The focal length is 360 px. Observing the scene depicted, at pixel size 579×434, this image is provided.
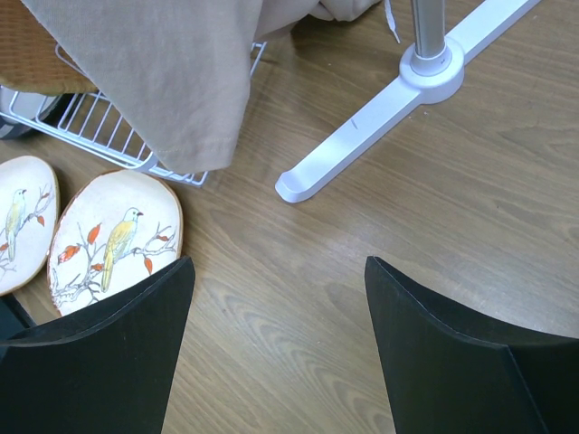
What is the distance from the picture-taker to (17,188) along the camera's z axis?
0.514 meters

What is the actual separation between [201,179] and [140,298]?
32.9 cm

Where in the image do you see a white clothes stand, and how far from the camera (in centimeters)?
(380, 117), 33.7 centimeters

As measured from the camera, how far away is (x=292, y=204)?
1.210ft

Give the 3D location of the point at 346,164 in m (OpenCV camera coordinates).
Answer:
(0.054, -0.054, 0.352)

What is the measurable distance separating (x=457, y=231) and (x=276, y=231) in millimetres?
171

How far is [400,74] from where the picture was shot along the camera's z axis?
336 millimetres

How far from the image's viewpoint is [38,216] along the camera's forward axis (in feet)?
1.597

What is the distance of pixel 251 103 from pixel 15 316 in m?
0.420

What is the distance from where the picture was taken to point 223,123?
25.3 centimetres

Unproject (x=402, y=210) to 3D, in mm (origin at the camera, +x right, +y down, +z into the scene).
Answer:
(102, -8, 329)

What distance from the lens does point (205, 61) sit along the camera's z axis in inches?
8.95

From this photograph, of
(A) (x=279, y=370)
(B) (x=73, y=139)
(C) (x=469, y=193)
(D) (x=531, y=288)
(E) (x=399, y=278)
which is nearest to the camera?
(E) (x=399, y=278)

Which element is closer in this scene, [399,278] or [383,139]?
[399,278]

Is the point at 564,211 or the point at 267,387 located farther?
the point at 267,387

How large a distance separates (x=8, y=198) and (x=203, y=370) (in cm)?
40.6

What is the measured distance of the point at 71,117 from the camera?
1.682ft

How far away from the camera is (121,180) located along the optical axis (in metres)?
0.433
